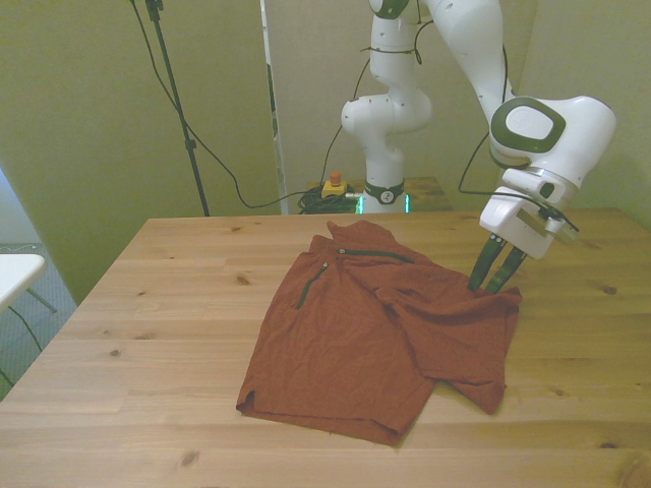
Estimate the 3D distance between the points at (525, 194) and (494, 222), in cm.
5.8
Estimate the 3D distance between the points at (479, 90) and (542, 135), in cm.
20.4
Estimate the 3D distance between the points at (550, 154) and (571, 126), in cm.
4.8
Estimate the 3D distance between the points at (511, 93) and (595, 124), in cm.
19.3
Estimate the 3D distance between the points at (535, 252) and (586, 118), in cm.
23.0
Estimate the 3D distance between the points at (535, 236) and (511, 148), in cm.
15.4
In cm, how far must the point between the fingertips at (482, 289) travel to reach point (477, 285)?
4.3
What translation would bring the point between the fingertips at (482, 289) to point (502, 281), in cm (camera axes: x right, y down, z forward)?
4.0, -1.3, 1.0
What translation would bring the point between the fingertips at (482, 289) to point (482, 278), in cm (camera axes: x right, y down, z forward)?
-1.5, -2.3, -3.8
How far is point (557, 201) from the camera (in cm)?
61.7
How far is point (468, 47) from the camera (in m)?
0.71
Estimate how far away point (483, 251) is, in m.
0.66
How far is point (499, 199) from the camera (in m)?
0.61
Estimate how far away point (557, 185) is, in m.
0.61
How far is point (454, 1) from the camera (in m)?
0.67
